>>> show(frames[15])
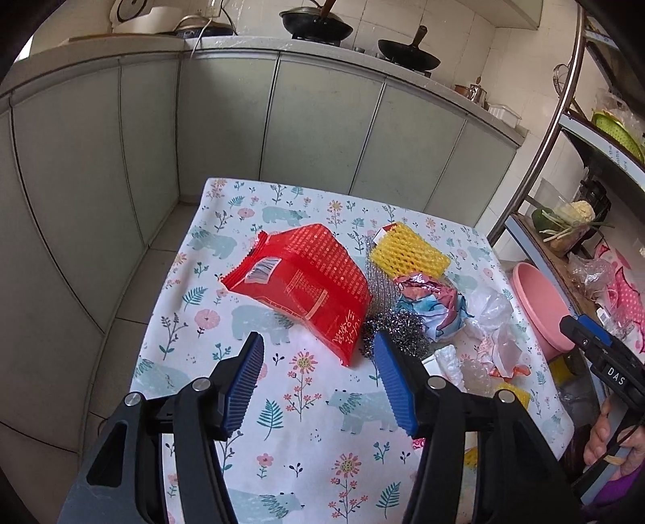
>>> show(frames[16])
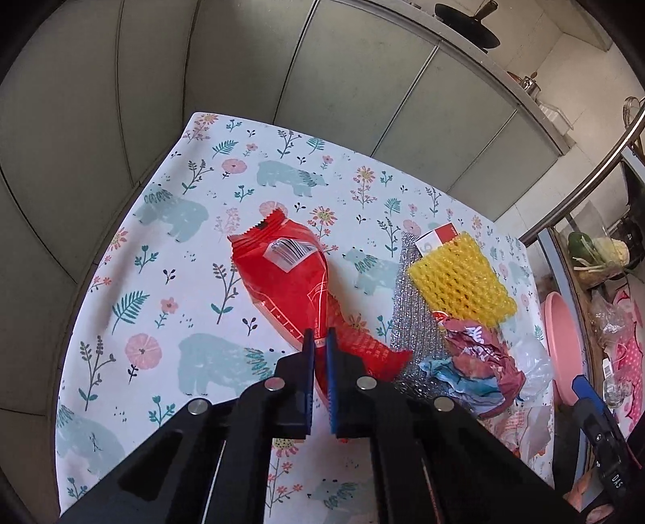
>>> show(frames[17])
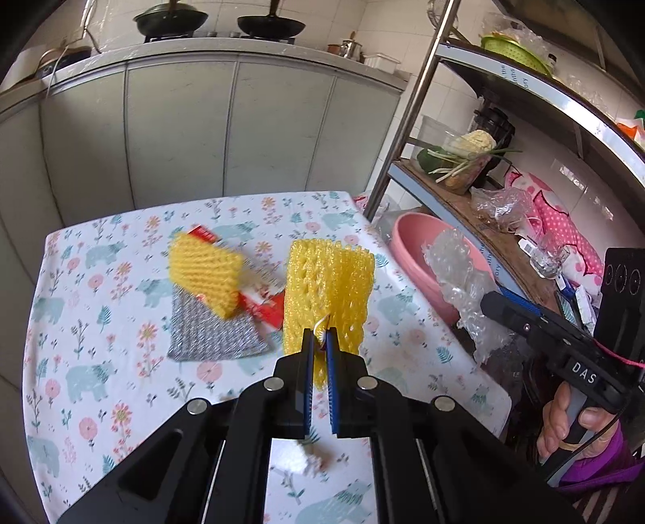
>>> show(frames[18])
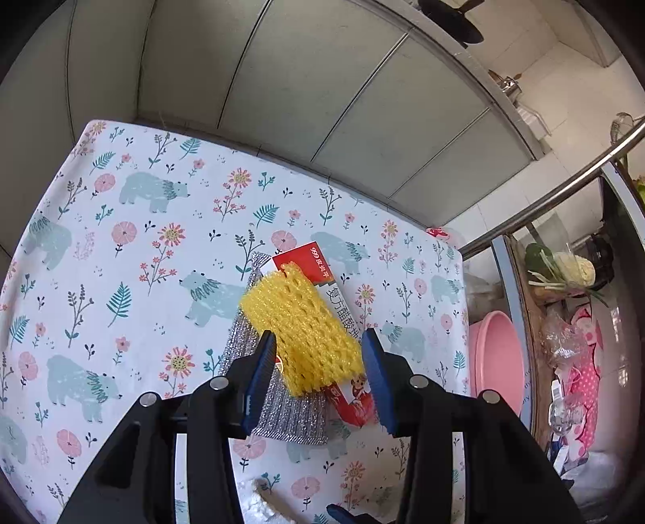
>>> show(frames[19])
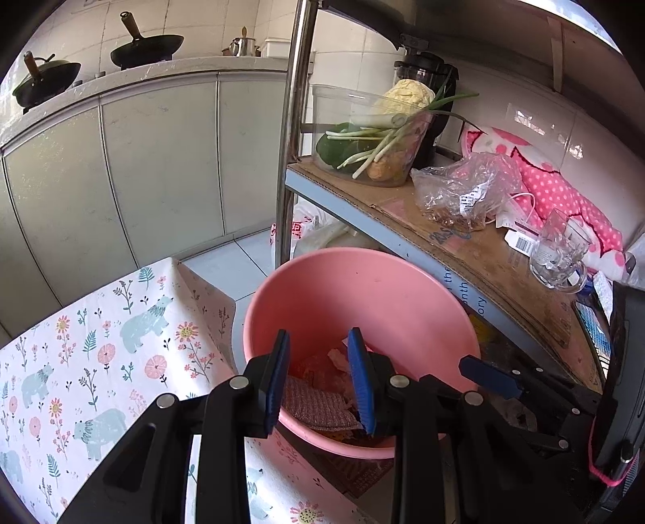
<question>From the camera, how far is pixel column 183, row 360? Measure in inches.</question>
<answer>6.5</answer>
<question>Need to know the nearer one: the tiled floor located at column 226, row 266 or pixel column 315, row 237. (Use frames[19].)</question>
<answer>pixel column 315, row 237</answer>
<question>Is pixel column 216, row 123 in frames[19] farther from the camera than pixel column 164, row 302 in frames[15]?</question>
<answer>Yes</answer>
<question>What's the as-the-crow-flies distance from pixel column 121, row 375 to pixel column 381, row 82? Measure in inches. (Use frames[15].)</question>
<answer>50.8</answer>
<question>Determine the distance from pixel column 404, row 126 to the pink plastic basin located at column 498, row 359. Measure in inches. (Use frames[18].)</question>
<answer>31.0</answer>
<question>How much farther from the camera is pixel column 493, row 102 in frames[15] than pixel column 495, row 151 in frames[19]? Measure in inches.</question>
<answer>21.0</answer>
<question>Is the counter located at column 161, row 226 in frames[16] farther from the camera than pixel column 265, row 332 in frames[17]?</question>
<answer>No</answer>
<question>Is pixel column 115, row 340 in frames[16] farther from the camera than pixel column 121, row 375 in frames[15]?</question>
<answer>No</answer>
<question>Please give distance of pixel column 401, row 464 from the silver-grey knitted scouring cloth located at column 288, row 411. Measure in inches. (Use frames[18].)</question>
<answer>5.4</answer>
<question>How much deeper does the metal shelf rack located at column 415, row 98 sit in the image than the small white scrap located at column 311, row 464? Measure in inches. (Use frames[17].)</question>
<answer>13.7</answer>
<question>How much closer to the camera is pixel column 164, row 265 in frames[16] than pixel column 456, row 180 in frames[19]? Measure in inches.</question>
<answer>5.4</answer>
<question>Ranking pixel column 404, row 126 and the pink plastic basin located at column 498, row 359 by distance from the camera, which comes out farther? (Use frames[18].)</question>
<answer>pixel column 404, row 126</answer>
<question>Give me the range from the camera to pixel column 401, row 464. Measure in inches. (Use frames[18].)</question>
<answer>7.1</answer>
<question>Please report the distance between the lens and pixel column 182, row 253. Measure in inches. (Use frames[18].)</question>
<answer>6.5</answer>
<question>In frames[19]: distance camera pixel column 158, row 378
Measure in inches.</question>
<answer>6.1</answer>
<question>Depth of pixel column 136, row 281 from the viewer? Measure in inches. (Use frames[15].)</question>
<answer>27.6</answer>
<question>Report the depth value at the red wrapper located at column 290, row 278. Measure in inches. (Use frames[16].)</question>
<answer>5.1</answer>
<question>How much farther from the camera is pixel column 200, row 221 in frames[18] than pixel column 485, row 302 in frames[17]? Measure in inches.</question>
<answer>1.3</answer>
